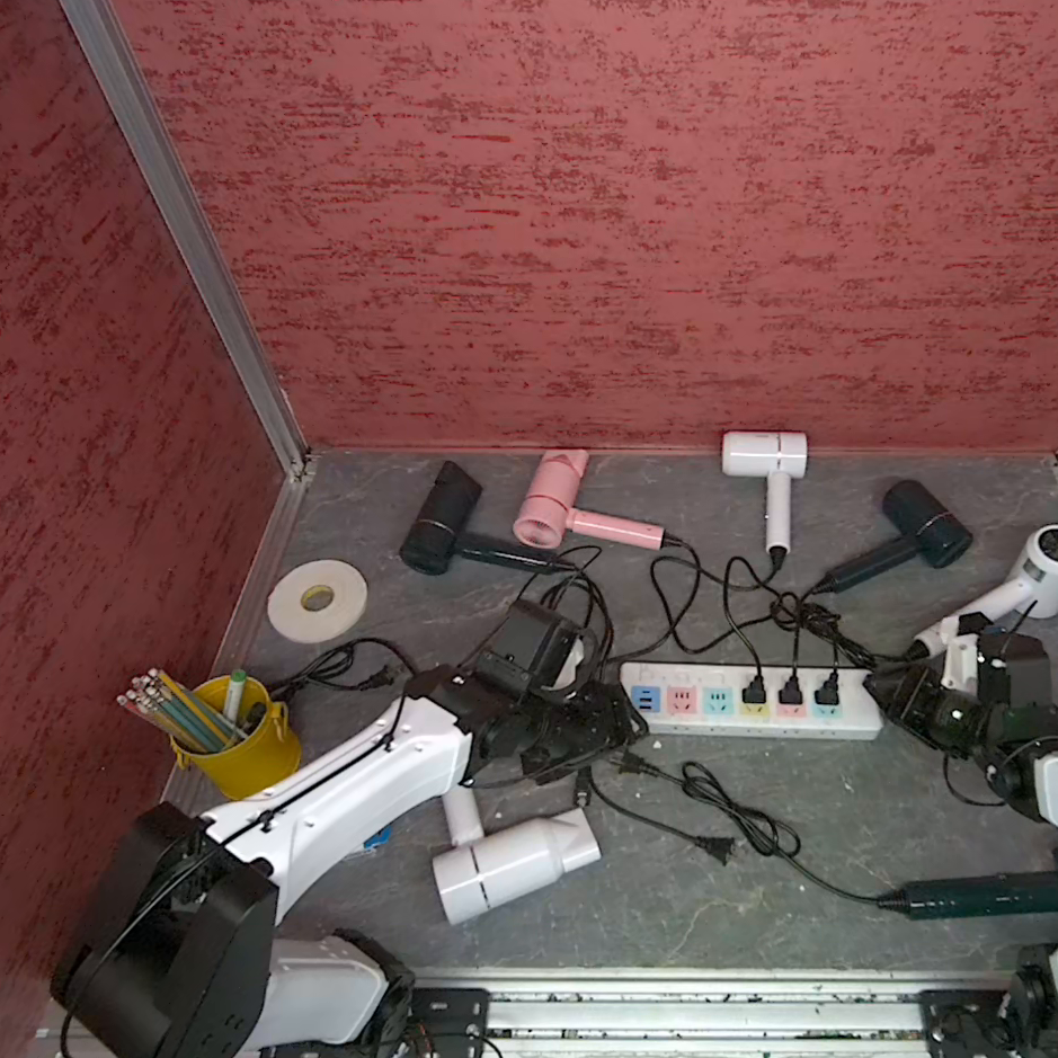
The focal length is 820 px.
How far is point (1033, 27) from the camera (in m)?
0.807
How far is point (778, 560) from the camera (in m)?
1.099
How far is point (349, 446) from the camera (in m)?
1.255
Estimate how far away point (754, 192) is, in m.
0.937
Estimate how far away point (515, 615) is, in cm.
68.5
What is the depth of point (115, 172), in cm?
85.7
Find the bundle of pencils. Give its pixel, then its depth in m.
(156, 695), 0.781 m
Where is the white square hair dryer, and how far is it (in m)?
(779, 456), 1.155 m
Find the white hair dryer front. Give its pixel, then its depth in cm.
(482, 870), 78.7 cm
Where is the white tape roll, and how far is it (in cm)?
(317, 601), 105.8 cm
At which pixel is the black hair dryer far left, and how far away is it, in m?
(435, 539), 1.066 m
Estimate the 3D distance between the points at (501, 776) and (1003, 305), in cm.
85.9
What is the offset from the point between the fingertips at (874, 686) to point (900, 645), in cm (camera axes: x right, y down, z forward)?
5.6, -3.6, 8.5
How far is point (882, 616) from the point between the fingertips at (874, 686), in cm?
14.0
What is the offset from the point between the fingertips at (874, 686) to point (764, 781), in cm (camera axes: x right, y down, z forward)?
-13.0, 10.2, -2.3
